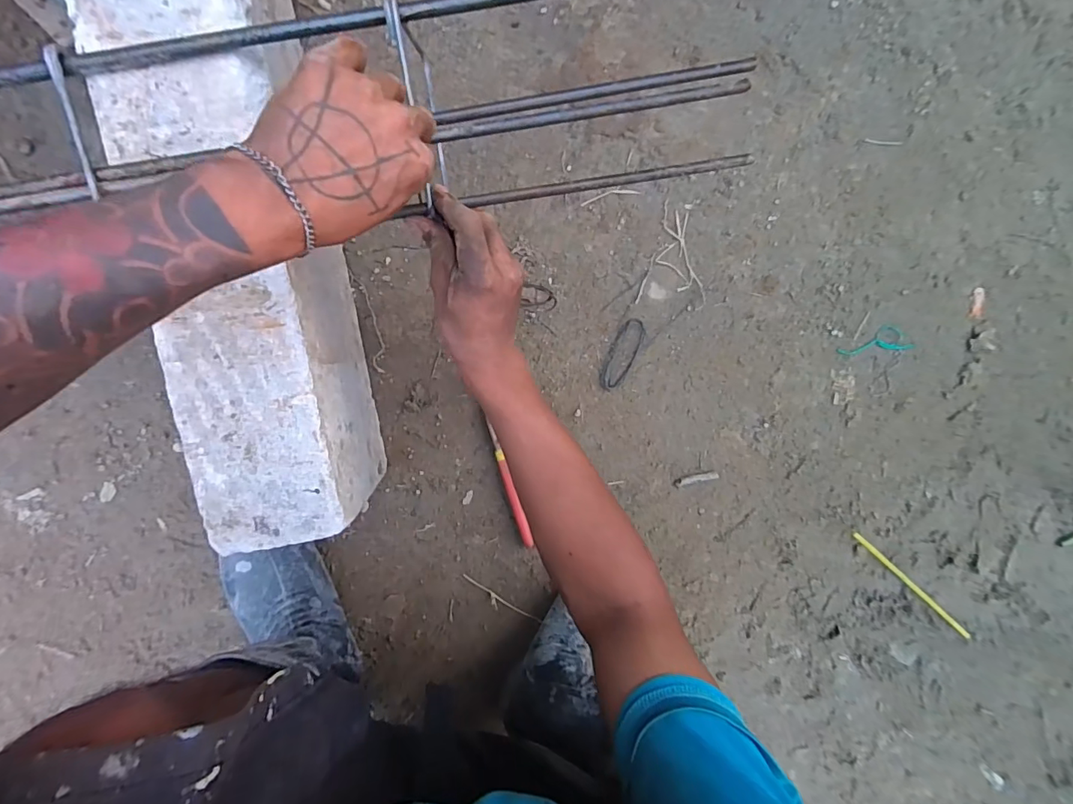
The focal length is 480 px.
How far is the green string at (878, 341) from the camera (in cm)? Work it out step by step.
Endpoints: (837, 350), (912, 344)
Actual size ≈ 9.2 cm
Size in pixels = √((912 - 837)² + (350 - 344)²) = 75 px
Distance = focal length × actual size / size in pixels = 480 × 9.2 / 75 = 58.9 cm
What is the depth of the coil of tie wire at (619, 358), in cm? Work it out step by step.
Endpoints: (639, 319), (604, 389)
Actual size ≈ 9.3 cm
Size in pixels = √((639 - 604)² + (389 - 319)²) = 78 px
Distance = focal length × actual size / size in pixels = 480 × 9.3 / 78 = 57.2 cm
